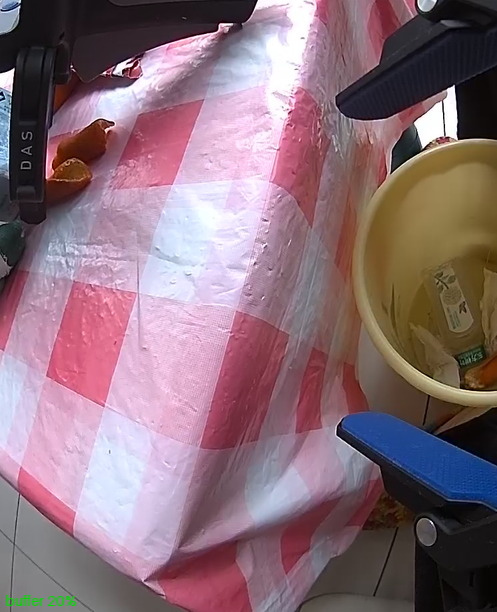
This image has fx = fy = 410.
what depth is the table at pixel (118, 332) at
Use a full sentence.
The depth of the table at pixel (118, 332) is 20.0 centimeters.
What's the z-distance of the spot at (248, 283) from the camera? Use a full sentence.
From the lens, the spot at (248, 283) is about 17.6 centimeters away.
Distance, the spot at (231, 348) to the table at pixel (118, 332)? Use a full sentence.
The table at pixel (118, 332) lies at a distance from the spot at (231, 348) of about 6.5 centimeters.
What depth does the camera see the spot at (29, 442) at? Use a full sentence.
The depth of the spot at (29, 442) is 21.0 centimeters.
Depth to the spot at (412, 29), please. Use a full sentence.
The picture puts the spot at (412, 29) at a depth of 7.8 centimeters.
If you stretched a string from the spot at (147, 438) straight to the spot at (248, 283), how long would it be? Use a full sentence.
The estimated distance from the spot at (248, 283) to the spot at (147, 438) is 8.3 centimeters.
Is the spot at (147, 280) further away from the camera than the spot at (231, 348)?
Yep
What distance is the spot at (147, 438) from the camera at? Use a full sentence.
The distance between the lens and the spot at (147, 438) is 17.4 centimeters.
